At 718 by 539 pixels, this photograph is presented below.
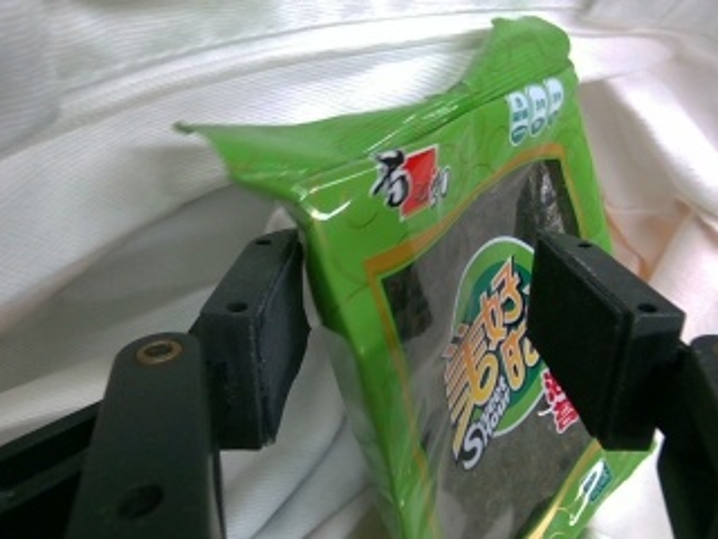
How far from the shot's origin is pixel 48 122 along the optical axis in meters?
0.077

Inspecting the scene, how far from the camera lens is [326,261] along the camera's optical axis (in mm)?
88

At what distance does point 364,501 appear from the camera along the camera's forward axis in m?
0.134

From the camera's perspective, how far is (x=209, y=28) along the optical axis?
9.7 cm

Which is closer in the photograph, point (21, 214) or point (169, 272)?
point (21, 214)

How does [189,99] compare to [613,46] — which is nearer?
[189,99]

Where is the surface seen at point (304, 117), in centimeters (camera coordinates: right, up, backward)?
(-1.4, 3.9, -12.5)

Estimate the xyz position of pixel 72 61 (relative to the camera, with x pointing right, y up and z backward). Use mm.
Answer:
(-45, 33, -79)

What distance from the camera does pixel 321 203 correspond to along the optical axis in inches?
3.40

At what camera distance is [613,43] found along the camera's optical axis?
15.5 cm

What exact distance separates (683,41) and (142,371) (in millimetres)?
186

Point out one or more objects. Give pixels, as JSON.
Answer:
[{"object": "green seaweed packet", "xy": [470, 335]}]

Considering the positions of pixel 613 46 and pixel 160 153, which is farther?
pixel 613 46

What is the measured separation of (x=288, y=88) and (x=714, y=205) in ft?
0.480

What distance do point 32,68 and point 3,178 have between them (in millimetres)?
20

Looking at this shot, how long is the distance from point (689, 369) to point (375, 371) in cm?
5.3

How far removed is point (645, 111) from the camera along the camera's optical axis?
6.48 inches

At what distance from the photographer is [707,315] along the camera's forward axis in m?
0.164
